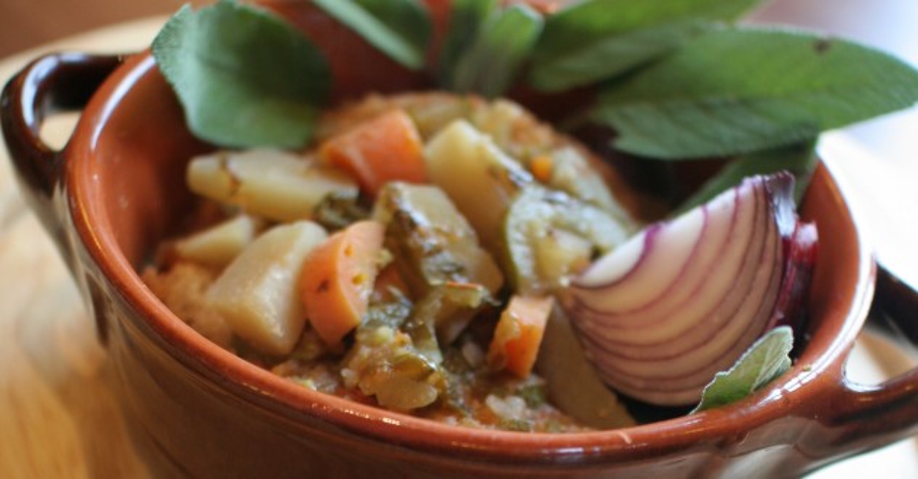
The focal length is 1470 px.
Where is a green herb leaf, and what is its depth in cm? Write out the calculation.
Position in the image: (758, 166)
Edges: (673, 214), (815, 154)
Size in the image = sqrt((815 - 673)^2 + (214 - 154)^2) = 154 px
Physical size ≈ 3.7 cm
Distance = focal length * physical size / size in the image = 1470 * 3.7 / 154 = 35.3 cm
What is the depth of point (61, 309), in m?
0.349
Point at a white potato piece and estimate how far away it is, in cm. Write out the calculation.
Position in the image: (267, 182)
Edges: (186, 174), (356, 190)
Size in the image = sqrt((356 - 186)^2 + (190 - 174)^2) = 171 px
Physical size ≈ 3.9 cm
Distance = focal length * physical size / size in the image = 1470 * 3.9 / 171 = 33.5 cm
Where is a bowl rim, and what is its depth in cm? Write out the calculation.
Position in the image: (407, 424)
Edges: (93, 261), (785, 412)
Size in the image = sqrt((785 - 93)^2 + (412 - 261)^2) = 708 px
Physical size ≈ 12.2 cm
Distance = focal length * physical size / size in the image = 1470 * 12.2 / 708 = 25.3 cm
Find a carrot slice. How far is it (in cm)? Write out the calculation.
Position in the image: (342, 279)
Edges: (320, 336), (365, 221)
Size in the image = sqrt((365 - 320)^2 + (336 - 221)^2) = 123 px
Physical size ≈ 2.5 cm
Distance = focal length * physical size / size in the image = 1470 * 2.5 / 123 = 29.9 cm
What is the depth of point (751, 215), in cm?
30.3
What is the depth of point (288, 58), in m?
0.363
